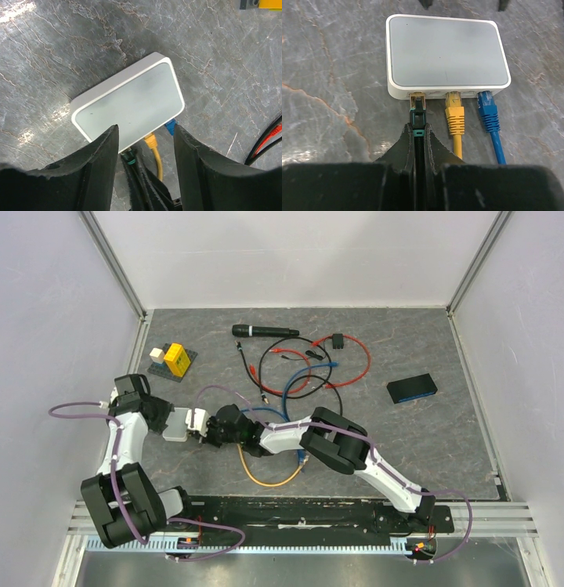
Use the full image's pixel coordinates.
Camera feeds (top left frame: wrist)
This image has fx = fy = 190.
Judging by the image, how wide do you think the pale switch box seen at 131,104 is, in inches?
2.8 in, roughly.
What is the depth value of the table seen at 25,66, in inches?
Close to 6.1 in.
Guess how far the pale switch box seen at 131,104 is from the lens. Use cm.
Around 17.6 cm.
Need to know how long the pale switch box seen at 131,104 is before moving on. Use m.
Maybe 0.102 m.
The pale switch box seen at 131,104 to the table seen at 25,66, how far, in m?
It comes to 0.093 m.
